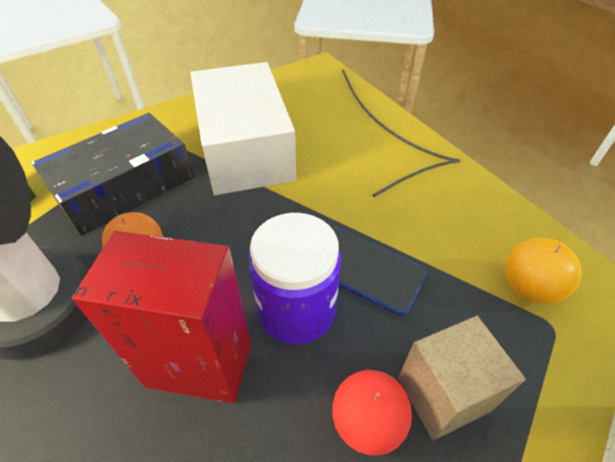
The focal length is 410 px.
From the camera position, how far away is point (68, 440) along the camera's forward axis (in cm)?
36.1

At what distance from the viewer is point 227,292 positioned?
308mm

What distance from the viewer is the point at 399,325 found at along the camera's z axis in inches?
17.02

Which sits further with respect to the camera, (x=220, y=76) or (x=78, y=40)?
(x=78, y=40)

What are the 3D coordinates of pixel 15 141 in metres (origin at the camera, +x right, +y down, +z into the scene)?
(-1.172, -0.361, 1.664)

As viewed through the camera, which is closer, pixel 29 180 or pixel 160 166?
pixel 160 166

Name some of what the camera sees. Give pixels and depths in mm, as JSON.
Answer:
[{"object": "box", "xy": [457, 376], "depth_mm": 317}, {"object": "phone", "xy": [378, 273], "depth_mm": 465}, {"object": "jar", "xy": [295, 276], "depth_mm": 335}]

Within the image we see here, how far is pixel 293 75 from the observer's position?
0.760m

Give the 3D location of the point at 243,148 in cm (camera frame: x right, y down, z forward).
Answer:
(-7.9, -10.2, 51.2)

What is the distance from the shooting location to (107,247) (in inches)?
11.61

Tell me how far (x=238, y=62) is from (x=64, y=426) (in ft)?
6.556

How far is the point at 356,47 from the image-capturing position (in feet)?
7.156

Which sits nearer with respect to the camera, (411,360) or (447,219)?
(411,360)

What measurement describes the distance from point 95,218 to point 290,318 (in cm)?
29.5

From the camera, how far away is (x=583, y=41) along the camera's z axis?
222.7cm

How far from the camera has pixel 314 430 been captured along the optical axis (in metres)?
0.366

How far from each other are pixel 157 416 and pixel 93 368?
0.085 meters

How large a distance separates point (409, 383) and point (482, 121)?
164.1 centimetres
